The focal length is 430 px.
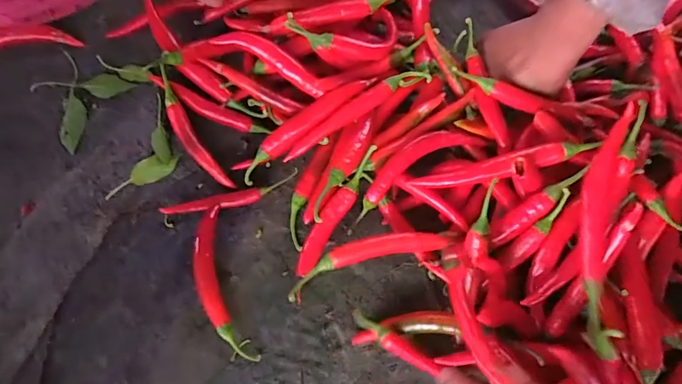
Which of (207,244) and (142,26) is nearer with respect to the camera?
(207,244)

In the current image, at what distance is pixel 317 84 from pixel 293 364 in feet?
0.902

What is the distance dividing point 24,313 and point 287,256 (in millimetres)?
246

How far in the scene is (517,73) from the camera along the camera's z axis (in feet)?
1.385

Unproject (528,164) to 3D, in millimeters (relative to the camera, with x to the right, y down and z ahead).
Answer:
(164, -24, 374)

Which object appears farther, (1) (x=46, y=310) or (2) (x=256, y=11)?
(2) (x=256, y=11)

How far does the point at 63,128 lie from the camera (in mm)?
453

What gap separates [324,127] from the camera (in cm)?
41.7

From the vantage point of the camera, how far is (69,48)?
0.480 metres

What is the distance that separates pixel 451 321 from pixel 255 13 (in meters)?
0.370

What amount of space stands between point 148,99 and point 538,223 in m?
0.407

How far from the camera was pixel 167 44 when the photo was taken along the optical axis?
470 mm

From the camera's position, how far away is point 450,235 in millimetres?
416

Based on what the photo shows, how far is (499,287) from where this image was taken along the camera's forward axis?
15.27 inches

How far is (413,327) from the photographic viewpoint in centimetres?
41.3

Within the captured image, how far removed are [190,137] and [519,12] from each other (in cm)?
41.1

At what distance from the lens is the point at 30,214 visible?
42.4 centimetres

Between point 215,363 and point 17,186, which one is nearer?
point 215,363

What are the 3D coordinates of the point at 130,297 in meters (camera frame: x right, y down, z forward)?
(-0.203, 0.102, 0.412)

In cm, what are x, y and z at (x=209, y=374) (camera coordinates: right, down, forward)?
(-12.4, 17.2, 40.3)

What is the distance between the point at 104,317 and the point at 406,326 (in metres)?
0.287
